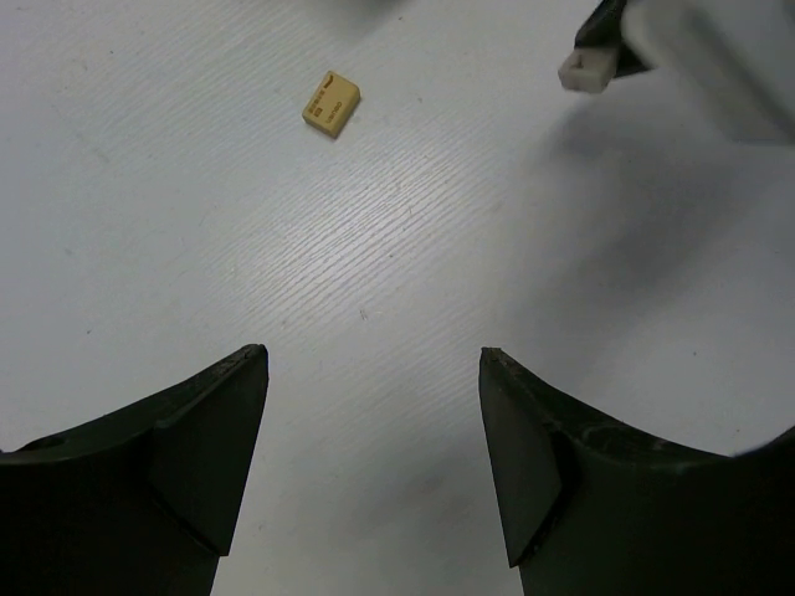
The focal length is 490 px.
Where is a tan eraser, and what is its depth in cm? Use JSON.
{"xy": [329, 108], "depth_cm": 29.3}
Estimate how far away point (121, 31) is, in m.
0.312
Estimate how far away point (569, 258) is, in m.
0.295
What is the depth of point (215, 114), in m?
0.307
